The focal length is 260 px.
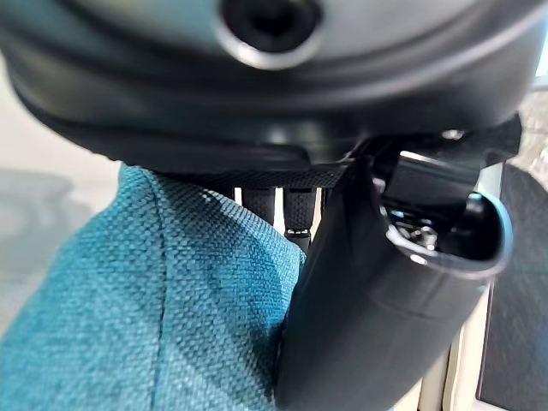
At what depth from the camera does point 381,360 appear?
0.067 meters

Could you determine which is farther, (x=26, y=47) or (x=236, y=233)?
(x=236, y=233)

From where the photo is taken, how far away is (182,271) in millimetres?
72

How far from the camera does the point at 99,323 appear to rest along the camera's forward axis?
0.060m

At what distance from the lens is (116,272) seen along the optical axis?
0.067 metres

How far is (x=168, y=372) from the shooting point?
2.48 inches

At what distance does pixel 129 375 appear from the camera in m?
0.058

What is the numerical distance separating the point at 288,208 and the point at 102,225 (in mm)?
78

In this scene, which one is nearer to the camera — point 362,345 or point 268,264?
point 362,345

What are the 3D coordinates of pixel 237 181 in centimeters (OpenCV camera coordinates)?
(-1.5, -1.1, 8.1)

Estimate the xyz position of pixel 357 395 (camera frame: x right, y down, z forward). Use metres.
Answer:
(0.020, 0.051, 0.074)

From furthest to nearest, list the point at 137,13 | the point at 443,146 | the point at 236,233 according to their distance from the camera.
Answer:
the point at 236,233 > the point at 443,146 > the point at 137,13

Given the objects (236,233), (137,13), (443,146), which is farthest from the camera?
(236,233)

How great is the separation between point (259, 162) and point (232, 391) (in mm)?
63

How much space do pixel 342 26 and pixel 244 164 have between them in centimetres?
3.5

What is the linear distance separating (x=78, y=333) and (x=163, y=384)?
2.2cm

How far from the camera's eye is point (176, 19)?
0.137 ft

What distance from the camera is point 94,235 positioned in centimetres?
7.4

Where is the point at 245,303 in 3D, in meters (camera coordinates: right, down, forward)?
(-0.013, 0.027, 0.079)

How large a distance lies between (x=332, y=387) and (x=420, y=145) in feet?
0.226

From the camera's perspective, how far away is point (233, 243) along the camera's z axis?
3.20 inches
